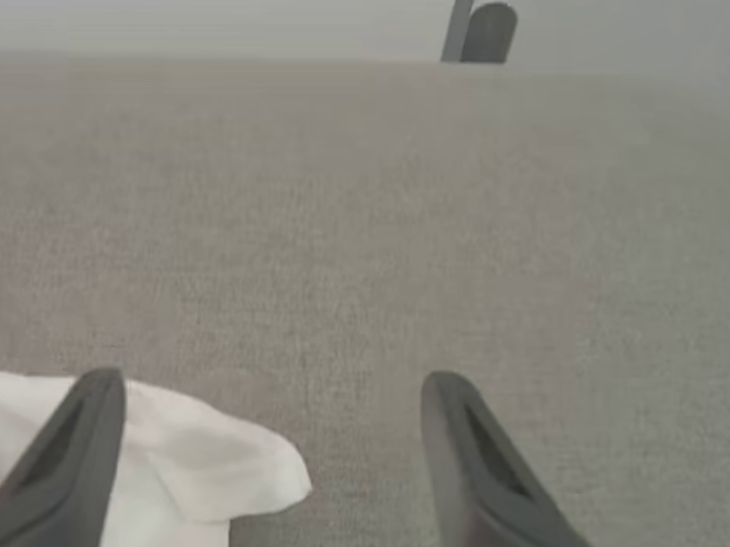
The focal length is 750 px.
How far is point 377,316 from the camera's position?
1.017 ft

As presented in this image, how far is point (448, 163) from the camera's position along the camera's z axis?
0.384 metres

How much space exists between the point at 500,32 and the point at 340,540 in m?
0.570

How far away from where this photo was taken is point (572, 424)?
0.965ft

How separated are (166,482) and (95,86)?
0.830 feet

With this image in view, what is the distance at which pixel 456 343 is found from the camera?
0.308m

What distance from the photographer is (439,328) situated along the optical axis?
31.1 centimetres

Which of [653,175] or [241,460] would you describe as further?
[653,175]

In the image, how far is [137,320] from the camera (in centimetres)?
28.7

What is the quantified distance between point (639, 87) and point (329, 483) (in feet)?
1.095

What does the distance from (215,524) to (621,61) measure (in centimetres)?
65.3

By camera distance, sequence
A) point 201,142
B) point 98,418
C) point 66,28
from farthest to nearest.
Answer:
1. point 66,28
2. point 201,142
3. point 98,418

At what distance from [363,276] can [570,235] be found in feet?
0.345

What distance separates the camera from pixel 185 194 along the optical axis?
0.340 meters

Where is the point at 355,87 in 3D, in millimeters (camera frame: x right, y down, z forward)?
(-6, -102, 423)

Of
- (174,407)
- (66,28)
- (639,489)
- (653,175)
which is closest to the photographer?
(174,407)

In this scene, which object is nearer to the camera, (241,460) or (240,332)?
(241,460)

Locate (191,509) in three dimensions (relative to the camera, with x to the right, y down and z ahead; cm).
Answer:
(-5.4, 7.4, 22.6)

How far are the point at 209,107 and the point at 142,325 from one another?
0.151 metres

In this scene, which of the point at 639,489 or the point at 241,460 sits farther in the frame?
the point at 639,489

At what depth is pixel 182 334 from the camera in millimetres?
287

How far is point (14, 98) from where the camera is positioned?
0.376 metres

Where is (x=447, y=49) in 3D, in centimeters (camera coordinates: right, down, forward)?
(6.8, -19.2, 67.0)
